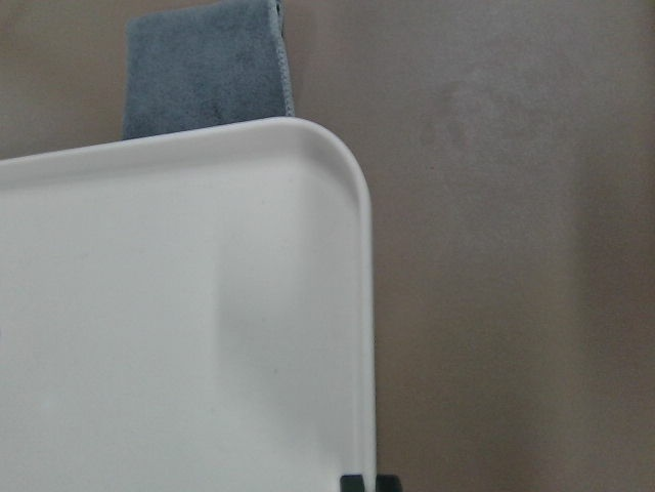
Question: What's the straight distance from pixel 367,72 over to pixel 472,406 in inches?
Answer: 8.7 inches

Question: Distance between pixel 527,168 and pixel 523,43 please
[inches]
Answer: 3.1 inches

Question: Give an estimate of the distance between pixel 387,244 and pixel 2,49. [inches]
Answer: 15.5 inches

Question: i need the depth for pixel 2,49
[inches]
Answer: 16.6 inches

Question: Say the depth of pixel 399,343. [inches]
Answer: 11.3 inches

